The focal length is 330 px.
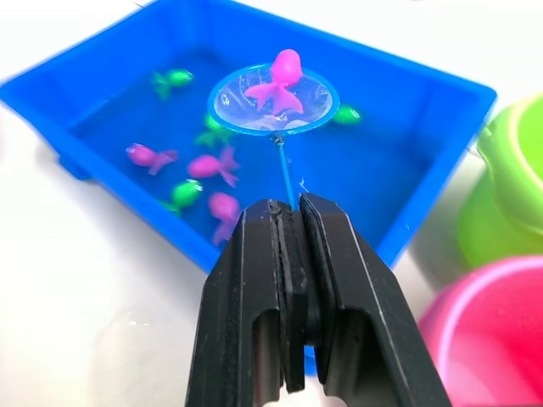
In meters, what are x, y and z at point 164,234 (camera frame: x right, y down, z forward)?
(-0.054, 0.018, 0.170)

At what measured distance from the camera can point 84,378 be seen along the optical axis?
0.203 meters

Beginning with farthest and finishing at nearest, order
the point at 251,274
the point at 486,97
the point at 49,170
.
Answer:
1. the point at 49,170
2. the point at 486,97
3. the point at 251,274

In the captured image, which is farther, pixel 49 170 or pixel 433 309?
pixel 49 170

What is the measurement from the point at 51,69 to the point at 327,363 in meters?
0.296

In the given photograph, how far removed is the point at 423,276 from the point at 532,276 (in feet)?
0.287

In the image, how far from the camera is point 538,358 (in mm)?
168

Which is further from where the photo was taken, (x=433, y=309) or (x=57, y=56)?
(x=57, y=56)

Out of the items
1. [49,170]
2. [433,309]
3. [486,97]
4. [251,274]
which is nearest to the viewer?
[251,274]

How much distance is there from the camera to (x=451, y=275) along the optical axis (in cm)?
21.4

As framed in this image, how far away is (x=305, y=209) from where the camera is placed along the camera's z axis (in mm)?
78

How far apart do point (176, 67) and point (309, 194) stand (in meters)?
0.302

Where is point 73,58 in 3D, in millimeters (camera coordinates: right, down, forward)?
(-158, -114, 265)

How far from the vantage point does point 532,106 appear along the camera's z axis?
17.4 centimetres

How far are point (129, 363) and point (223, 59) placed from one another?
0.926ft

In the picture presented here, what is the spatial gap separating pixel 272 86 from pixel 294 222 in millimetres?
149

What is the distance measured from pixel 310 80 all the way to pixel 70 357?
232mm

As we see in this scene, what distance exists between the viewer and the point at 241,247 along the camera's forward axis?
6.5cm

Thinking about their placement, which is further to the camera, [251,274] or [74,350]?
[74,350]

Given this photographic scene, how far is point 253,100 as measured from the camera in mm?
201

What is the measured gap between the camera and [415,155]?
10.07 inches

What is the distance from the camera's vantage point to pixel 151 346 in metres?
0.210

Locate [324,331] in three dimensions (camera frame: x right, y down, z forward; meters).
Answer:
(0.010, 0.025, 0.062)
